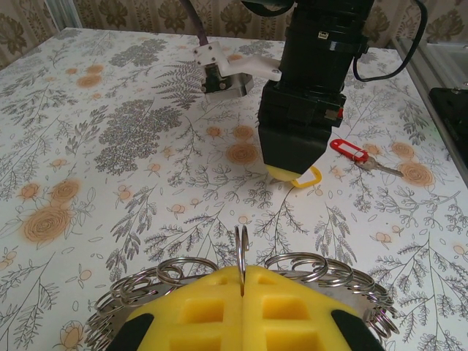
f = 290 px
fingertips—the red-tagged key at (x=340, y=145) distance? [millimeters] Tell me briefly. Answer: 301 mm in a straight line.
